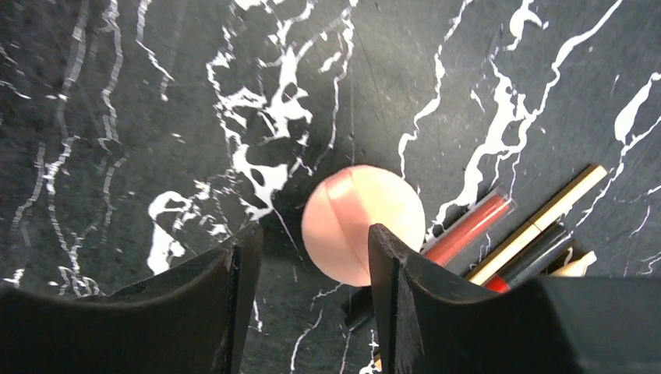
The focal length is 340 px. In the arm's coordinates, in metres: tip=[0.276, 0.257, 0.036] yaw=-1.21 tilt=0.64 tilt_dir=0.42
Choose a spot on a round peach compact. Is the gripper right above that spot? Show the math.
Round peach compact: at (355, 222)
Spot straight below the gripper: (314, 223)
Offset right in the image ≈ 0.019 m
Offset up in the image ≈ 0.001 m
Image right, in the arm's axes = (cos(yaw), sin(yaw)) = (cos(-1.21), sin(-1.21)) = (0.353, -0.936)
Image up, in the arm's axes = (-sin(yaw), cos(yaw)) = (0.936, 0.353)
Move = offset right × image right + offset up × image up = 0.019 × (0.353, -0.936) + 0.001 × (0.936, 0.353) = (0.008, -0.017) m
New position = tip + move = (0.276, 0.257) + (0.008, -0.017) = (0.284, 0.240) m
Length of the move = √(0.008² + (-0.017)²) = 0.019 m
Lined up (within 0.02 m)? 0.019 < 0.02, so yes
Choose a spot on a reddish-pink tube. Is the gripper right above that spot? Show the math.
Reddish-pink tube: at (468, 228)
Spot straight below the gripper: (314, 223)
Offset right in the image ≈ 0.074 m
Offset up in the image ≈ -0.003 m
Image right, in the arm's axes = (cos(yaw), sin(yaw)) = (cos(-1.21), sin(-1.21)) = (0.353, -0.936)
Image up, in the arm's axes = (-sin(yaw), cos(yaw)) = (0.936, 0.353)
Move = offset right × image right + offset up × image up = 0.074 × (0.353, -0.936) + (-0.003) × (0.936, 0.353) = (0.023, -0.070) m
New position = tip + move = (0.276, 0.257) + (0.023, -0.070) = (0.299, 0.187) m
Length of the move = √(0.023² + (-0.070)²) = 0.074 m
Lined up (within 0.02 m)? 0.074 ≥ 0.02, so no
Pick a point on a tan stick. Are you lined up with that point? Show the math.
Tan stick: at (538, 215)
Spot straight below the gripper: (314, 223)
Offset right in the image ≈ 0.110 m
Offset up in the image ≈ 0.001 m
Image right, in the arm's axes = (cos(yaw), sin(yaw)) = (cos(-1.21), sin(-1.21)) = (0.353, -0.936)
Image up, in the arm's axes = (-sin(yaw), cos(yaw)) = (0.936, 0.353)
Move = offset right × image right + offset up × image up = 0.110 × (0.353, -0.936) + 0.001 × (0.936, 0.353) = (0.040, -0.103) m
New position = tip + move = (0.276, 0.257) + (0.040, -0.103) = (0.316, 0.154) m
Length of the move = √(0.040² + (-0.103)²) = 0.110 m
Lined up (within 0.02 m)? 0.110 ≥ 0.02, so no
